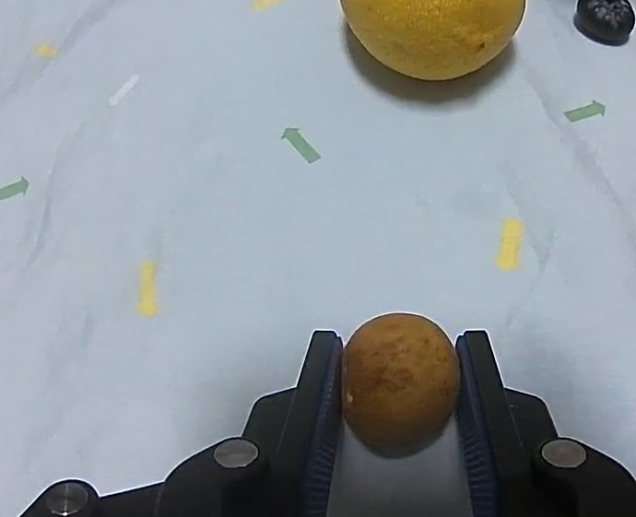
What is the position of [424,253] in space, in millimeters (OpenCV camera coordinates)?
(27, -1, 145)

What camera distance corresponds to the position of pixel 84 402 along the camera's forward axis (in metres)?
0.14

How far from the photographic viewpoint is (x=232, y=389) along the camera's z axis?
138mm

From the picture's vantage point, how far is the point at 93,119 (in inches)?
7.10

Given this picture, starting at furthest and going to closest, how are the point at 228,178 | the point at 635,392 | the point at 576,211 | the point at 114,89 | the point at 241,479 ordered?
the point at 114,89, the point at 228,178, the point at 576,211, the point at 635,392, the point at 241,479

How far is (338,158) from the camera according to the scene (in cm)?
16.1

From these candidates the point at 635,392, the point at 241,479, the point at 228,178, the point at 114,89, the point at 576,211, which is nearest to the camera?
the point at 241,479

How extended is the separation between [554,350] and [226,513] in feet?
0.30

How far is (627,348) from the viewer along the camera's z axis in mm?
125

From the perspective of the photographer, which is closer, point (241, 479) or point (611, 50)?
point (241, 479)

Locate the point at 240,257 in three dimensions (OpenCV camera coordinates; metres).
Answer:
(-0.021, 0.000, 0.153)

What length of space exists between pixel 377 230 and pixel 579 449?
0.287 feet

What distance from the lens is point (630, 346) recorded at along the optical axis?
0.12 meters

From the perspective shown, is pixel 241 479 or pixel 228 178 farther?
pixel 228 178

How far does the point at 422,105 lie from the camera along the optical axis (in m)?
0.17

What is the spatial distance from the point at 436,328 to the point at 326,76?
0.318 feet

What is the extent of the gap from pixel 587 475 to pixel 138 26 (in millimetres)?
204

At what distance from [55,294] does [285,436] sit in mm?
102

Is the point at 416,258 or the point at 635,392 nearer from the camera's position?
the point at 635,392

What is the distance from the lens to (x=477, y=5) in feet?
0.44

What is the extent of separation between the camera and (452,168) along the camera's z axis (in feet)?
0.51

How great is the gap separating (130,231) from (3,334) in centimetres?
5.2

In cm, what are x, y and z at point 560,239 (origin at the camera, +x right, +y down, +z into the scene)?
(6.4, -0.4, 14.1)
